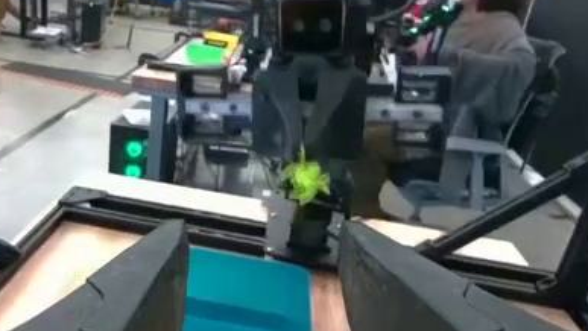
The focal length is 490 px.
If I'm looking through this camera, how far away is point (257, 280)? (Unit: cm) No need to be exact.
approx. 57 cm
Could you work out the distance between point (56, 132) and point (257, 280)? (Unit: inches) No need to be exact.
approx. 126 in
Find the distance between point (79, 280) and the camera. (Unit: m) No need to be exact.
approx. 0.58 m
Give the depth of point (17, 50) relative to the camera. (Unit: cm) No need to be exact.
approx. 511 cm
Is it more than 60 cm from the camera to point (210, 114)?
no
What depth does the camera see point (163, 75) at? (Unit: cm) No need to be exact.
approx. 173 cm
